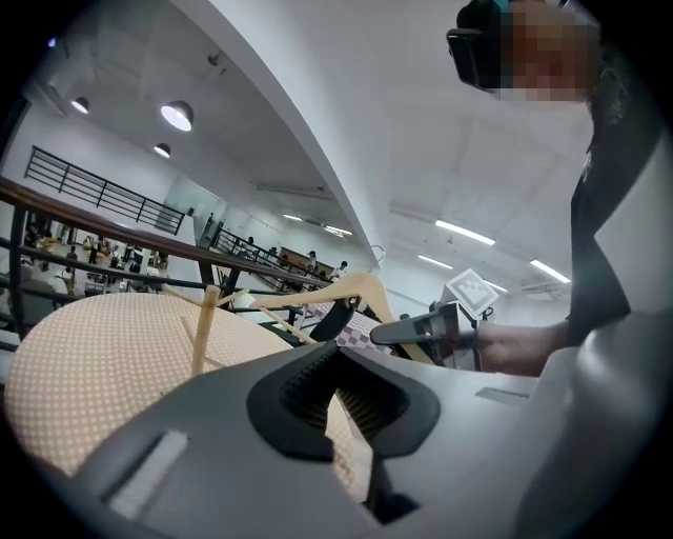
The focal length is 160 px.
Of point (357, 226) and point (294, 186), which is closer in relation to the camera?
point (357, 226)

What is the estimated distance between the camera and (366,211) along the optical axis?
2.899 m

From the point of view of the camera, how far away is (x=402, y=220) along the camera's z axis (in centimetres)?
478.7

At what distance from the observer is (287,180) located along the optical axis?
535.9 cm

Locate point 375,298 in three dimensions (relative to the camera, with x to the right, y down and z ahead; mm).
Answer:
(68, 55, 269)

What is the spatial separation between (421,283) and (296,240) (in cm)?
624.0

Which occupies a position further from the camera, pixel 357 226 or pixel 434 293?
pixel 434 293

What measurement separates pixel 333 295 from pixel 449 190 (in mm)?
3980

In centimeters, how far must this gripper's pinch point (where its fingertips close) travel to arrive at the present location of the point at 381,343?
13.8

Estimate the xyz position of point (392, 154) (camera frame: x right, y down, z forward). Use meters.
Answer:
(1.109, -2.238, 2.664)

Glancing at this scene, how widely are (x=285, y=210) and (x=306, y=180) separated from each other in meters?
2.797

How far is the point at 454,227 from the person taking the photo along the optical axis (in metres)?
2.684

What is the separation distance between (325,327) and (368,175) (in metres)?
2.472

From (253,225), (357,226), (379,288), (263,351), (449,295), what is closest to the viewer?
(449,295)

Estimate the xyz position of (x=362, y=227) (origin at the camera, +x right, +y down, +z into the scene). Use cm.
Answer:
(48.4, -74.3, 294.3)

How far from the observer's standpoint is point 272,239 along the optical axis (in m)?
7.467

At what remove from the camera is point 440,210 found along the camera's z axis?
363.3 centimetres

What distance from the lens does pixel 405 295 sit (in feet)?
21.351

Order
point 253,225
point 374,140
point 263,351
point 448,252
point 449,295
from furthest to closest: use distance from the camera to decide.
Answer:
point 253,225, point 448,252, point 374,140, point 263,351, point 449,295

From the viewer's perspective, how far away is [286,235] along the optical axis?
308.56 inches

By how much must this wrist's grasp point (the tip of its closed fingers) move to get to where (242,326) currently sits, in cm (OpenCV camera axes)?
(-50.0, 26.0, 61.6)

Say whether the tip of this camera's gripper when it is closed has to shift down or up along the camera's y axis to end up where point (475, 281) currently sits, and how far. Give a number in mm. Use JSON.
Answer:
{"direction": "up", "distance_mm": 31}

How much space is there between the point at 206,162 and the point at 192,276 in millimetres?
4441

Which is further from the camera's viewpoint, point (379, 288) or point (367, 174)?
point (367, 174)

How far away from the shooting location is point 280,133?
3.061 metres

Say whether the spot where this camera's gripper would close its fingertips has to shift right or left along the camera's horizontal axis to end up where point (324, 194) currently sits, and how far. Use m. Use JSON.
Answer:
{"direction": "left", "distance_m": 0.442}

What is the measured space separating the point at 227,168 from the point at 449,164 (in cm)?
731.2
